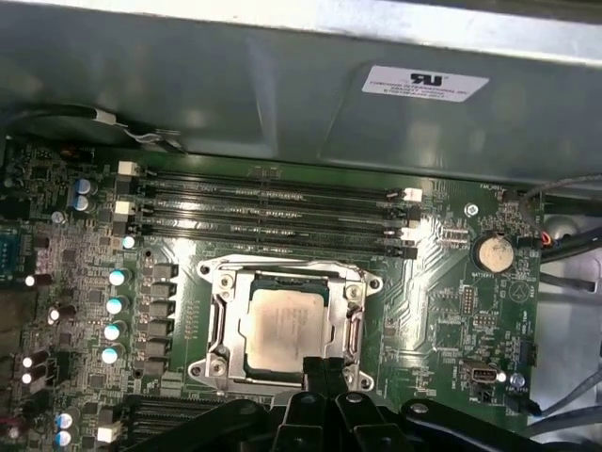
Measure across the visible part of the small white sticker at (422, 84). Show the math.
Real size ≈ 2.9 cm
Opposite edges: (367, 78), (477, 90)
Apparent size = √((477 - 367)² + (90 - 78)²) = 111 px
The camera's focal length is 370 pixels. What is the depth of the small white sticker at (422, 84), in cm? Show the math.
Depth = focal length · real size / apparent size = 370 · 2.9 / 111 = 9.7 cm
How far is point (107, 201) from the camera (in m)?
0.203
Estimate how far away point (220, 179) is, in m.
0.205
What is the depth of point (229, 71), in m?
0.104
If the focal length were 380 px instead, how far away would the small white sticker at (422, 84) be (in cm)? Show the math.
Depth = focal length · real size / apparent size = 380 · 2.9 / 111 = 9.9 cm
